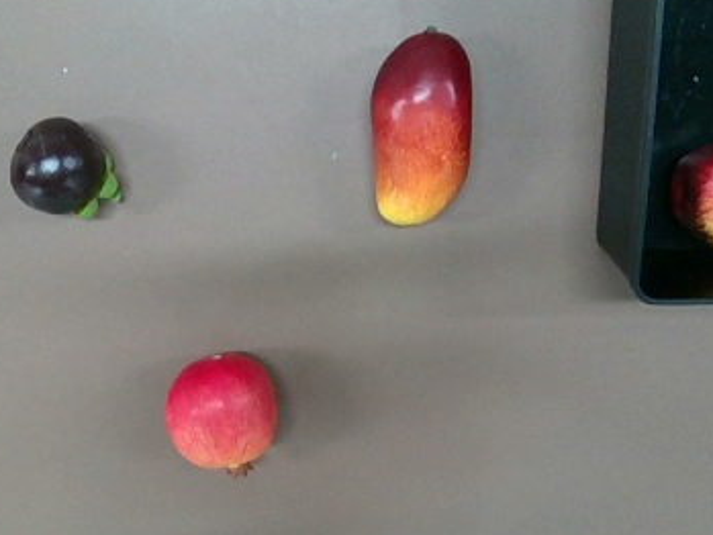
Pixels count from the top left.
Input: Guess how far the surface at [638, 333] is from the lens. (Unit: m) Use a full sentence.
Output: From the viewpoint of this photo, the surface at [638, 333] is 0.577 m away.
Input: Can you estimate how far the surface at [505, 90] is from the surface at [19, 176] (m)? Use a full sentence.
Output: The real-world distance between the surface at [19, 176] and the surface at [505, 90] is approximately 0.319 m.
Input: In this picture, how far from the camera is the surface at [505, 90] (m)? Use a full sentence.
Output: The z-distance from the camera to the surface at [505, 90] is 0.532 m.
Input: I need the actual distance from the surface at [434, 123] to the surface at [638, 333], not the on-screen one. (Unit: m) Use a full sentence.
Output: The direct distance between the surface at [434, 123] and the surface at [638, 333] works out to 0.226 m.
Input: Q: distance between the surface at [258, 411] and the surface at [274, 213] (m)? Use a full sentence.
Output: The distance from the surface at [258, 411] to the surface at [274, 213] is 0.136 m.
